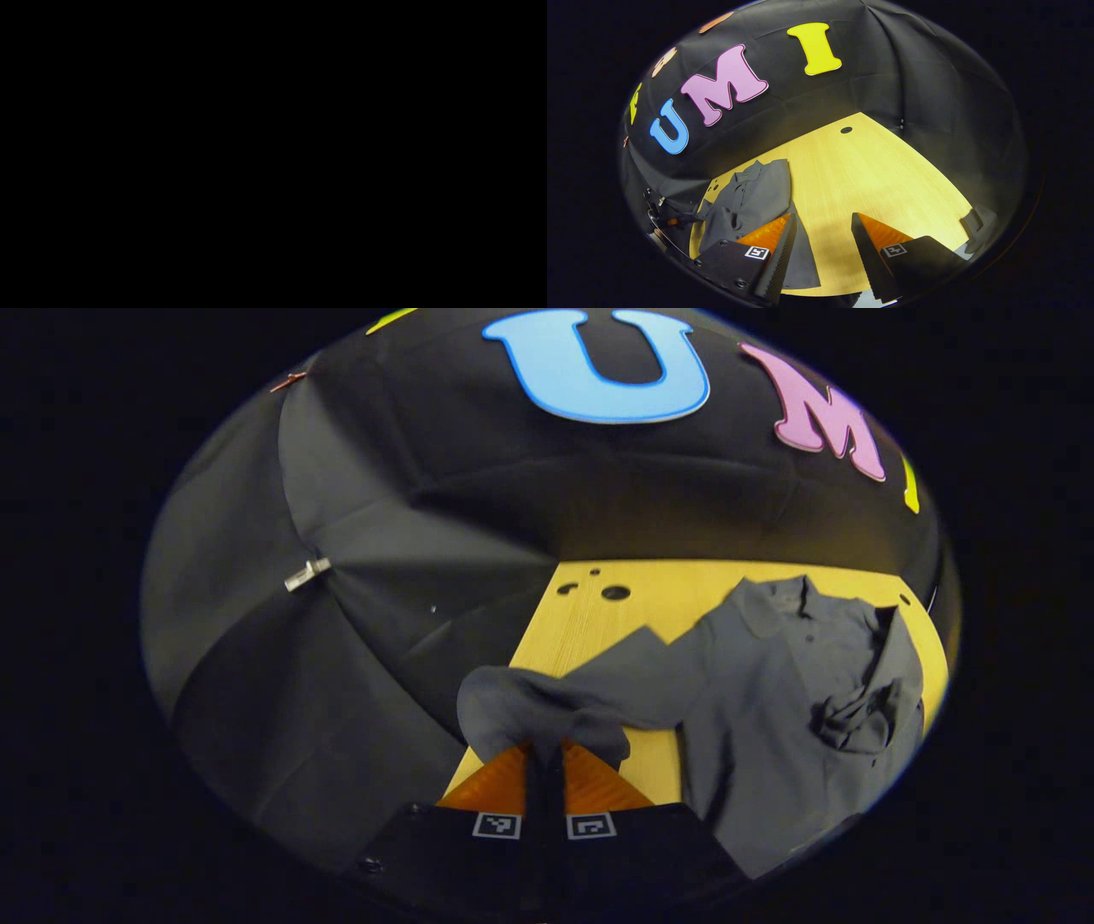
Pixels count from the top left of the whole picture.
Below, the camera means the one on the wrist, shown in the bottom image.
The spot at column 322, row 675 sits 392 millimetres from the camera.
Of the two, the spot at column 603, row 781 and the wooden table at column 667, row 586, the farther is the wooden table at column 667, row 586.
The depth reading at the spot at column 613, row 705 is 278 millimetres.
